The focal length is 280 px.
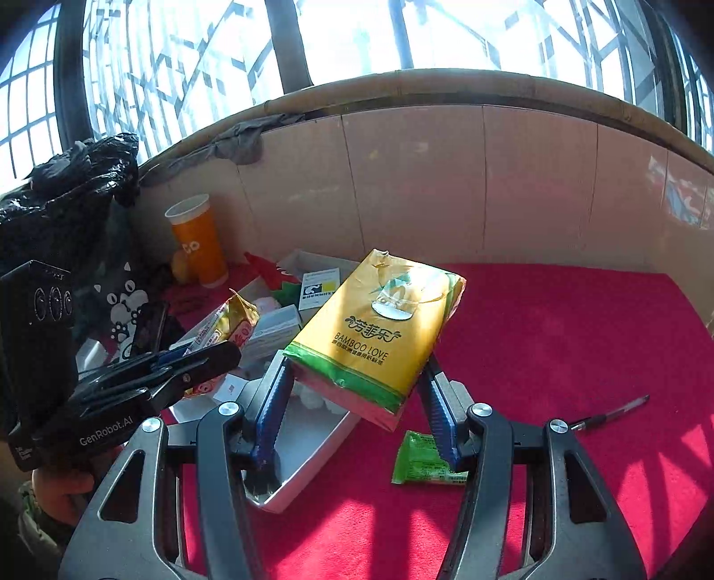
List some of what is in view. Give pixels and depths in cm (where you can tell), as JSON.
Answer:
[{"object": "black bag", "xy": [67, 201]}, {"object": "green packet", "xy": [424, 460], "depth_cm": 19.4}, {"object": "pen", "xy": [612, 413]}, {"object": "yellow tissue pack", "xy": [379, 335], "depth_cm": 10.1}]

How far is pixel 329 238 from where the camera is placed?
45.9 cm

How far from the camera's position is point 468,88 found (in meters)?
0.292

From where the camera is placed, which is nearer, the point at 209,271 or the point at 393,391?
the point at 393,391

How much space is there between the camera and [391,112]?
31.5 cm

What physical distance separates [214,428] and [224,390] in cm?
19.8

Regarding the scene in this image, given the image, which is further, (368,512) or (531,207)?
(531,207)

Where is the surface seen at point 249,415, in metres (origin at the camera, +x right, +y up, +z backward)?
(-0.032, -0.038, -0.074)

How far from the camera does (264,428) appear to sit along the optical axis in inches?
2.87

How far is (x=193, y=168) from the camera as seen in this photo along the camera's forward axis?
0.421m

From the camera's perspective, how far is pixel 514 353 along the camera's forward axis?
0.269 meters

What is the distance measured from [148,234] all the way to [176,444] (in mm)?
703

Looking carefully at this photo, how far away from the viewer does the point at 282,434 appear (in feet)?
0.787

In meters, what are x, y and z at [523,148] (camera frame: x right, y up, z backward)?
(0.238, 0.200, -0.294)

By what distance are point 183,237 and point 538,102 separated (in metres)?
0.621

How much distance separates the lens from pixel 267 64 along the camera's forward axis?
420 millimetres

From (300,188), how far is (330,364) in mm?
379

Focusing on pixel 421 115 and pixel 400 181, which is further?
pixel 400 181
